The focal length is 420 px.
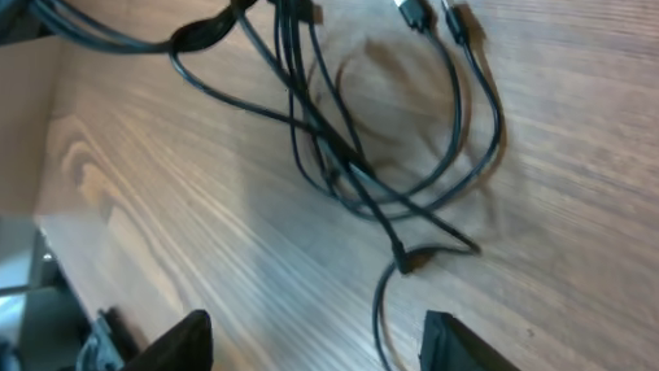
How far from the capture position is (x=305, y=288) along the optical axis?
1.022 feet

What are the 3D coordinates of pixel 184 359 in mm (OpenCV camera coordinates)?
(-26, 32, 76)

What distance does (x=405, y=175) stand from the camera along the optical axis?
258mm

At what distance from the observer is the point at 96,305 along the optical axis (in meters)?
0.577

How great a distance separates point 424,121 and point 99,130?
1.694ft

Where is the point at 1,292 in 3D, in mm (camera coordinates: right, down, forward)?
(-1560, 510, 1974)

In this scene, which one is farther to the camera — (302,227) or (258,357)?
(258,357)

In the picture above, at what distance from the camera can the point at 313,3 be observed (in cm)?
31.4

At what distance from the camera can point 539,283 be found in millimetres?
207

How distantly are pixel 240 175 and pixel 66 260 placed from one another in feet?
1.548

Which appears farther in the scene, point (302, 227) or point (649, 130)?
point (302, 227)

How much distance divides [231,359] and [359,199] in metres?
0.199

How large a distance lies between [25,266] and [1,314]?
0.269 metres

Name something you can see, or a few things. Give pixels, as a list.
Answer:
- cables (354,139)

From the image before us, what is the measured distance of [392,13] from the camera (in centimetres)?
26.7

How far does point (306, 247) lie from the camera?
312 mm

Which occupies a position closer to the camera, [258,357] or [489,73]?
[489,73]

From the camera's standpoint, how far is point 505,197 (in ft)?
0.716
